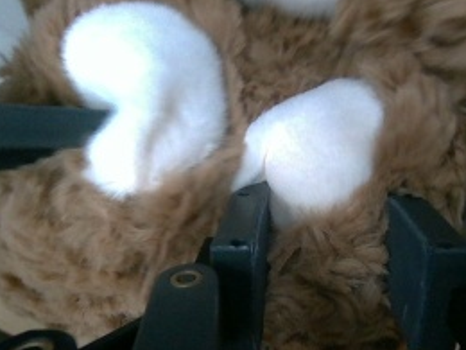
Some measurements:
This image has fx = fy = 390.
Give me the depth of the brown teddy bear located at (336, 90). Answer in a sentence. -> The brown teddy bear located at (336, 90) has a depth from the camera of 3.3 inches.
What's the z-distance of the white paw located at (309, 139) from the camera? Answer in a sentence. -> The white paw located at (309, 139) has a depth from the camera of 3.2 inches.
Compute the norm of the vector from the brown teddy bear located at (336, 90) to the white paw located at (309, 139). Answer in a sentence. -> distance from the brown teddy bear located at (336, 90) to the white paw located at (309, 139) is roughly 0.5 inches
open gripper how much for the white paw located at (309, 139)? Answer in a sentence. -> The span of the white paw located at (309, 139) from edge to edge is 1.2 inches.
